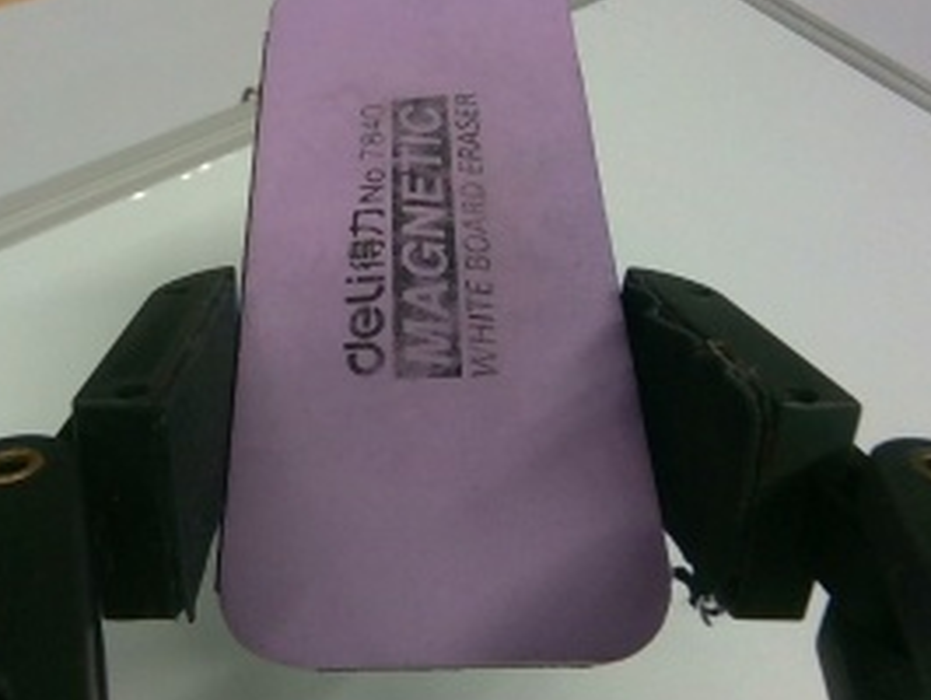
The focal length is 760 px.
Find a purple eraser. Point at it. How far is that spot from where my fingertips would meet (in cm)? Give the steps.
Where the fingertips would meet: at (421, 352), depth ≈ 11.4 cm
Purple eraser: at (446, 540), depth ≈ 8.5 cm
Forward = object depth - fingertip depth = 8.5 - 11.4 = -2.9 cm
Right of the fingertips ≈ 0.0 cm
Down from the fingertips ≈ 1.9 cm
Straight-line distance = √(forward² + right² + down²) = √((-2.9)² + 0.0² + 1.9²) = 3.5 cm
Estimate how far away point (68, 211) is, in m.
0.218
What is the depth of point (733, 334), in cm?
8.0
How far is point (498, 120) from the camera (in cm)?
10.0
